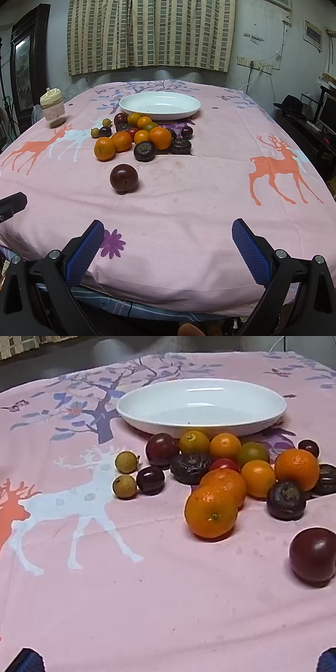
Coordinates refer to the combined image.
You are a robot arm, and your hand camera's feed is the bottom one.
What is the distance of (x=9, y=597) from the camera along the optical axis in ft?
0.808

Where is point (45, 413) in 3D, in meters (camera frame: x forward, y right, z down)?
(0.617, -0.241, -0.185)

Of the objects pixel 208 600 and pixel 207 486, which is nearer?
pixel 208 600

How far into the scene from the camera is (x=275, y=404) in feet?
1.644

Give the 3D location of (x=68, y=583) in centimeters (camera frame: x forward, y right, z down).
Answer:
(25.4, -8.0, 6.1)

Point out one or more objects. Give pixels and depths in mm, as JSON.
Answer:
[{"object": "pink tablecloth", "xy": [130, 615], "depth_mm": 223}, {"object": "white plate", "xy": [201, 406], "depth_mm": 547}]

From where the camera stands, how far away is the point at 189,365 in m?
0.819

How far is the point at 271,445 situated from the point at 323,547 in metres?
0.231

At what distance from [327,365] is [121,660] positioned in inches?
64.33

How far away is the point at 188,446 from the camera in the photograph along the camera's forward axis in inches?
14.97

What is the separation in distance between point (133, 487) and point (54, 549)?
102 millimetres

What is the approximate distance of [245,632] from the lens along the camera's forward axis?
19.7 centimetres

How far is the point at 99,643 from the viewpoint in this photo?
205 millimetres

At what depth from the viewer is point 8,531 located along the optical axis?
12.52 inches

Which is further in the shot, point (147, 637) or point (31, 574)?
point (31, 574)

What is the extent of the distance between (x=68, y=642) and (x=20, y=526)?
0.160 metres

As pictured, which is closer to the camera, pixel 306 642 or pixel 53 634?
pixel 306 642

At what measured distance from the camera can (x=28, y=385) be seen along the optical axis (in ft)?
2.689
